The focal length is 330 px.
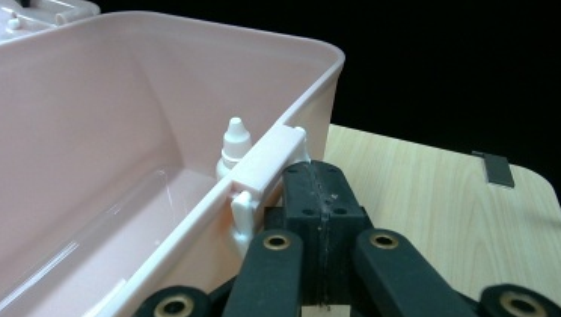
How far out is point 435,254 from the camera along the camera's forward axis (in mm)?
221

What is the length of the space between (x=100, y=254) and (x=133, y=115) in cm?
10.1

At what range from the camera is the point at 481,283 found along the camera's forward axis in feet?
0.674

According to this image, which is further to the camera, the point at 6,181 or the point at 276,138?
the point at 6,181

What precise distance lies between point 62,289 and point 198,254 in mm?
165

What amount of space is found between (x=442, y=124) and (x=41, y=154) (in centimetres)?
77.7

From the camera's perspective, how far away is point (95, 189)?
0.764 feet

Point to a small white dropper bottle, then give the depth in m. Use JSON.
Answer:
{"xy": [234, 142], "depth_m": 0.182}

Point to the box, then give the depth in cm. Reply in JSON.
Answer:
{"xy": [77, 136], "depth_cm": 21.1}

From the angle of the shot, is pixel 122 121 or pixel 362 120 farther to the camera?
pixel 362 120

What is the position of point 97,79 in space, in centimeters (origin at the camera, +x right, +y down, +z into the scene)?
(-12.0, -5.2, 21.4)

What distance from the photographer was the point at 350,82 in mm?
800

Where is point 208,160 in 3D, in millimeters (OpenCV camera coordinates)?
(-58, 2, 265)

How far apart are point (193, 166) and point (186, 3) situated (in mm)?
736

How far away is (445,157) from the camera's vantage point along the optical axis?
31.5 centimetres

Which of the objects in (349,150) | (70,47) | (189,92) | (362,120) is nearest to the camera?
(70,47)

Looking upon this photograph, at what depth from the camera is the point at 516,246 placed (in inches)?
9.06

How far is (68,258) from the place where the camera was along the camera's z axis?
204 millimetres

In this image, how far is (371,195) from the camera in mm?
265

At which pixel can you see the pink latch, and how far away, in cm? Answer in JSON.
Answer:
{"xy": [266, 169], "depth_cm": 8.3}
